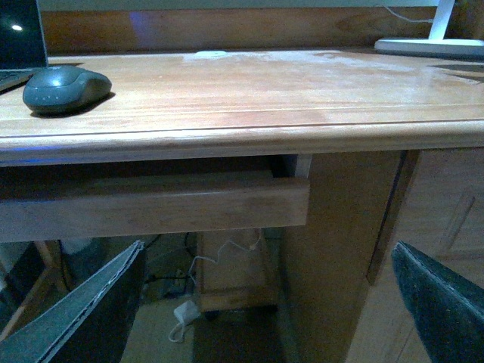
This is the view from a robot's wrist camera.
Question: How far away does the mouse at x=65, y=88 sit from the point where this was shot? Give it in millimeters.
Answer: It's roughly 275 mm from the lens.

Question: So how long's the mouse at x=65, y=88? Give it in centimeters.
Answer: Somewhere around 8.5 cm.

